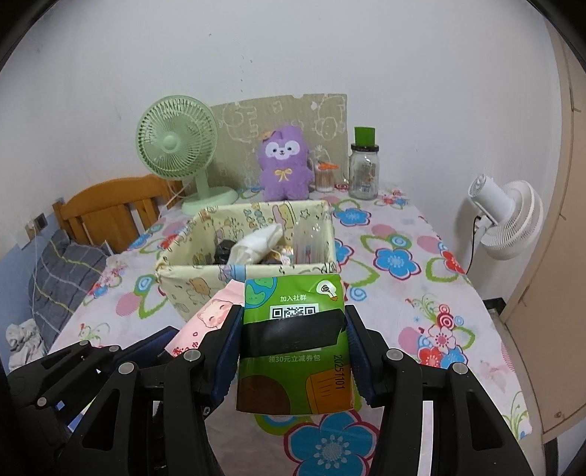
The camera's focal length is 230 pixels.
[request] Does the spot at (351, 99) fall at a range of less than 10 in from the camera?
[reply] No
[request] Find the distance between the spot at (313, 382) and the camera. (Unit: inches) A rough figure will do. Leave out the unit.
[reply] 3
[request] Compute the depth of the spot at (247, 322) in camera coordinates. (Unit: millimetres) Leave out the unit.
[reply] 104
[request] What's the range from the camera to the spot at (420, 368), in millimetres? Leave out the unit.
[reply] 63
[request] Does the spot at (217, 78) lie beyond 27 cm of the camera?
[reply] Yes
